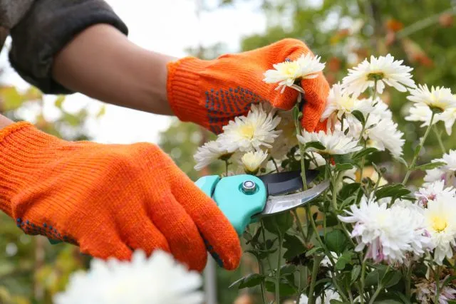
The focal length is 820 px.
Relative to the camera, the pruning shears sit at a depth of seventy-two centimetres.
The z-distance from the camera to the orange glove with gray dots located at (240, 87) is eighty-five centimetres.
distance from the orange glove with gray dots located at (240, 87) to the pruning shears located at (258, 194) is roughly seventeen centimetres
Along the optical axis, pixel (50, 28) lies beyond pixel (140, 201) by thirty-four centimetres.
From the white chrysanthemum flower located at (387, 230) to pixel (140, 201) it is twenty centimetres.
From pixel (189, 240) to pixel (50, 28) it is forty-four centimetres.
